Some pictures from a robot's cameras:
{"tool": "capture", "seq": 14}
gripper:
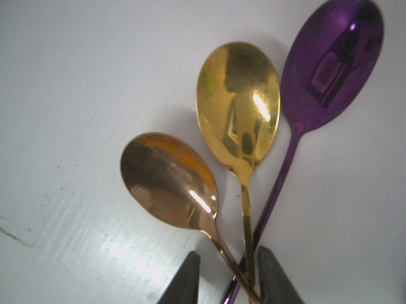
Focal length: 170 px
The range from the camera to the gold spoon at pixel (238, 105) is 8.4 centimetres.
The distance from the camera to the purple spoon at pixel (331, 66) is 8.3 centimetres.
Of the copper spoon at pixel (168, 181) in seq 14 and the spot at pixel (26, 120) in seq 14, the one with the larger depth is the spot at pixel (26, 120) in seq 14.
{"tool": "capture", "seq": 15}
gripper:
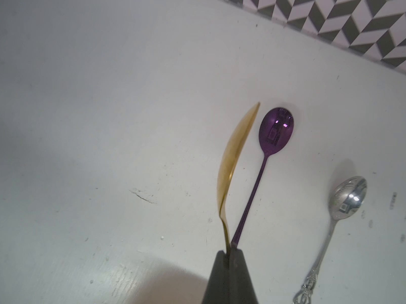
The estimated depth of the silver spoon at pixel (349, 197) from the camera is 20.1 centimetres.
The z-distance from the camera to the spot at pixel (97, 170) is 23.7 centimetres.
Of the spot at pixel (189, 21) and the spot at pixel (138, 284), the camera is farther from the spot at pixel (189, 21).
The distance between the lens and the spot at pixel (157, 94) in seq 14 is 10.2 centimetres.
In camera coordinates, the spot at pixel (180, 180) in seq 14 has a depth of 8.2 centimetres.
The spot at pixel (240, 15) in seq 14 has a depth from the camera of 10.0 centimetres.
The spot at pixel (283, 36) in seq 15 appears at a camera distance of 26.6 centimetres.
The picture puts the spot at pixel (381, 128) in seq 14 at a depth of 9.4 centimetres.
